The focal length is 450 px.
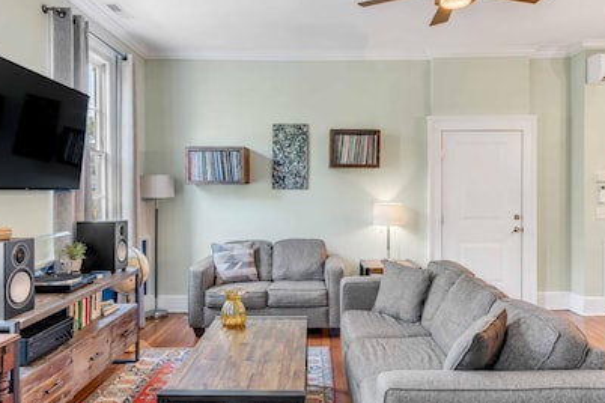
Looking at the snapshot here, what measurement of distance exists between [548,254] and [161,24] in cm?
462

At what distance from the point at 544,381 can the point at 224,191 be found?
3.80 metres

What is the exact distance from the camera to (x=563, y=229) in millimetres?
4905

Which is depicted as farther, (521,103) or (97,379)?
(521,103)

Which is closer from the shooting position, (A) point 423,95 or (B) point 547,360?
(B) point 547,360

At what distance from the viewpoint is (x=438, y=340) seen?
2.55 metres

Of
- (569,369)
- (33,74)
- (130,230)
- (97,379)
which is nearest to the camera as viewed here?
(569,369)

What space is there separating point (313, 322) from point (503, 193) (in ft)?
8.23

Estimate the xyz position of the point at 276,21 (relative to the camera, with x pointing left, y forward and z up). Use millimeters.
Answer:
(229, 4005, 1602)

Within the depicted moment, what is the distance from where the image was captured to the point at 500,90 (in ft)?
15.7

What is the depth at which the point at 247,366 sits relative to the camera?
2.26 metres

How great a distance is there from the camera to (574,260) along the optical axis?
4.84 meters

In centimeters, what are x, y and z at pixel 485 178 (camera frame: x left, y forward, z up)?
(-199, 485, 26)

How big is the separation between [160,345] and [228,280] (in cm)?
81

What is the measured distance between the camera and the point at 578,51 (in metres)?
4.67

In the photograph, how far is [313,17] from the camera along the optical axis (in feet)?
12.8

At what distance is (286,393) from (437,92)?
3819 mm

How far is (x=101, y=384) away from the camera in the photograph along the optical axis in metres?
3.20

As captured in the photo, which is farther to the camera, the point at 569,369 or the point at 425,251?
the point at 425,251

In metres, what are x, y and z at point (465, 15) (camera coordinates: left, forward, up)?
(-1.42, 3.86, 1.61)

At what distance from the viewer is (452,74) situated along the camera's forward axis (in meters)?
4.83

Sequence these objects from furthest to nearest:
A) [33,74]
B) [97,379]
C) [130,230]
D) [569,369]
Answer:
1. [130,230]
2. [97,379]
3. [33,74]
4. [569,369]

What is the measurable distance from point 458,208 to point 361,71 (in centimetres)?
183
